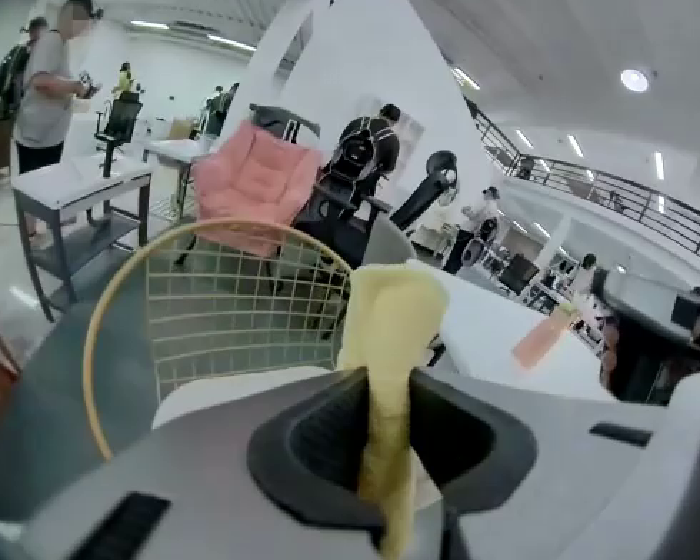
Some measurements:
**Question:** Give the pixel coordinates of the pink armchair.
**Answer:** (252,182)

